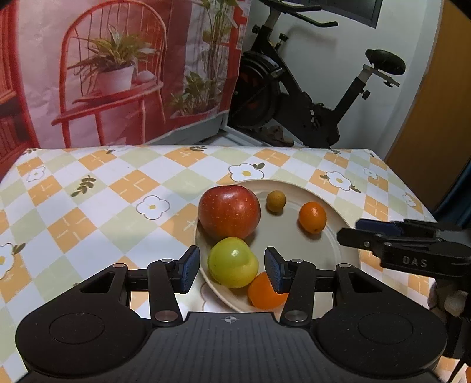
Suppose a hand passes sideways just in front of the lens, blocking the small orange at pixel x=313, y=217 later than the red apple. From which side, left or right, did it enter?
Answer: left
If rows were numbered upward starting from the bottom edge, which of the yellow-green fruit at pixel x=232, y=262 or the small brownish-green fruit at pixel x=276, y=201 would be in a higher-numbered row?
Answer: the small brownish-green fruit
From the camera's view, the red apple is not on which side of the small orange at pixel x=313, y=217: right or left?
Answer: right
